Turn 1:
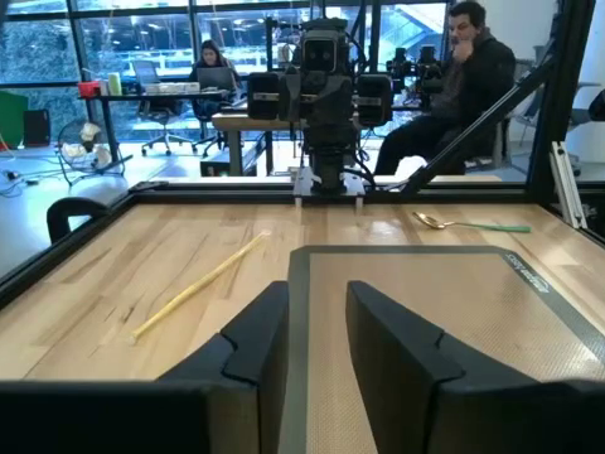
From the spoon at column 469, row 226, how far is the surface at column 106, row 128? ~3829 millimetres
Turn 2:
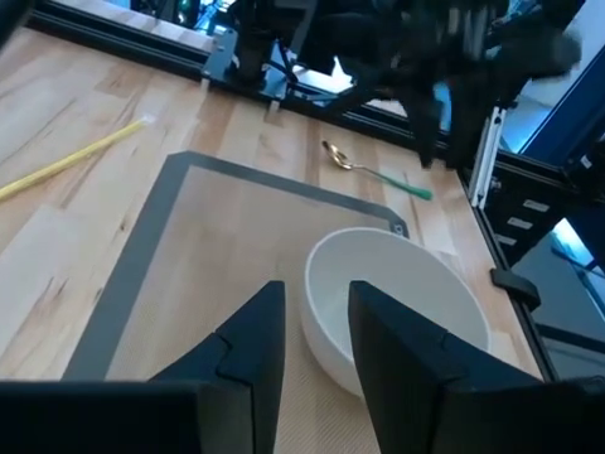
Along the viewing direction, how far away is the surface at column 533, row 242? ~787 millimetres
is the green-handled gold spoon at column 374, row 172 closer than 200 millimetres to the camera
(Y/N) N
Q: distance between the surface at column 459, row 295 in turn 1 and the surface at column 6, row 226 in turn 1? ~3651 millimetres
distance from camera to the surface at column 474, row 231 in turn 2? ~570 millimetres
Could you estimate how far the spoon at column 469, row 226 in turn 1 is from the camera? ~652 millimetres
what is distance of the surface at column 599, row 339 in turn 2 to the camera ~1934 millimetres
